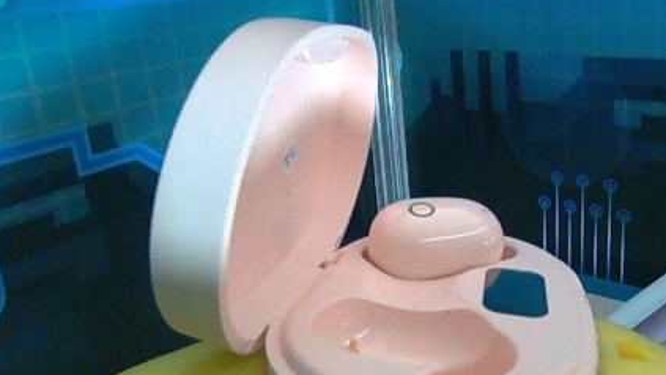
Seen from the wrist camera, is moving the lid at (265,158) toward the pale pink earbud at (422,238) a move to the right or to the left?
Answer:
Right
Which vertical direction in the frame gets the pale pink earbud at (422,238) over to the lid at (265,158)?
Answer:
Up
